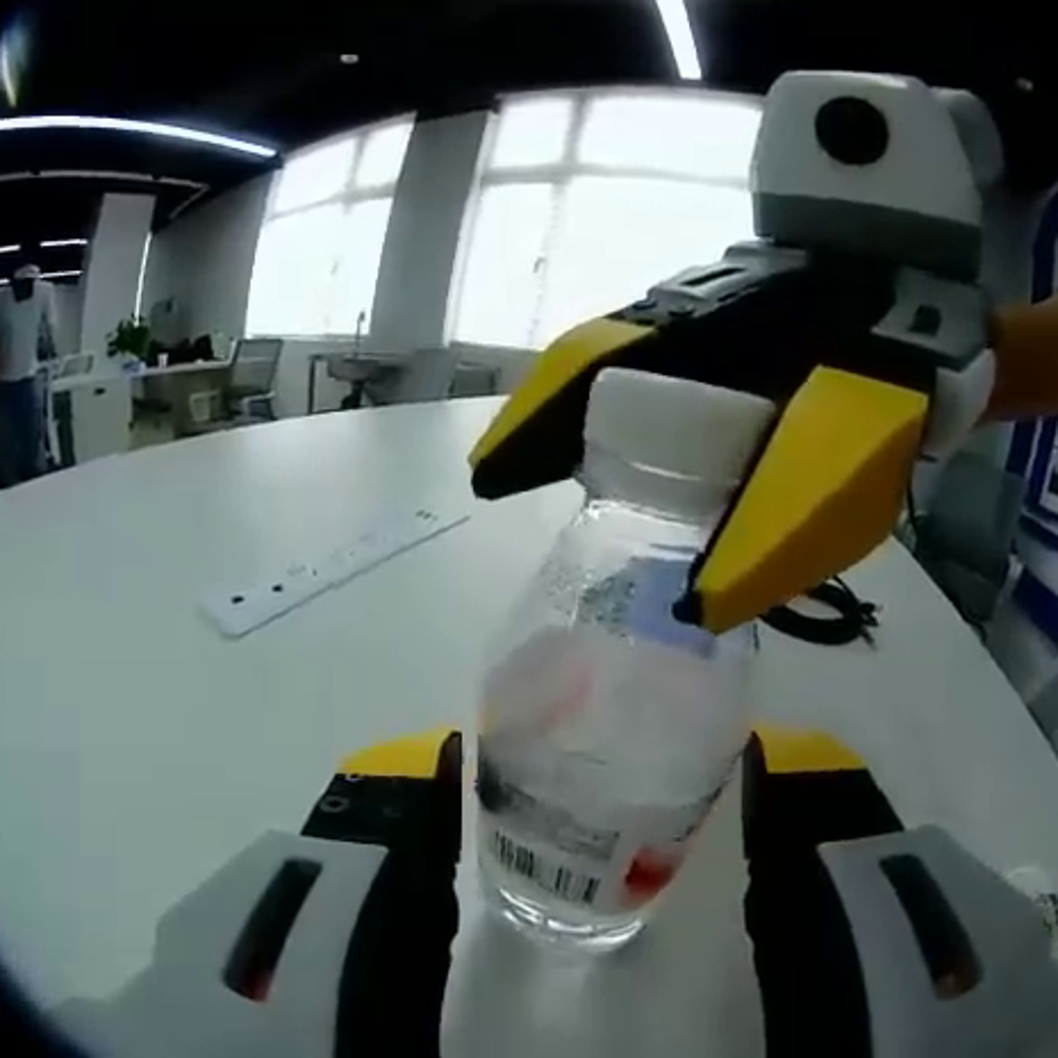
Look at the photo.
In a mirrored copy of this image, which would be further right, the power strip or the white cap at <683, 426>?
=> The power strip.
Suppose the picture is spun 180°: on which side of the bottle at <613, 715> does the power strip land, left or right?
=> Right.
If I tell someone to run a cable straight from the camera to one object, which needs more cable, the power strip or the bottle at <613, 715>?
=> The power strip.
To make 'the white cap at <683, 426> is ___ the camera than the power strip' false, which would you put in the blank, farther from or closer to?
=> Farther from.
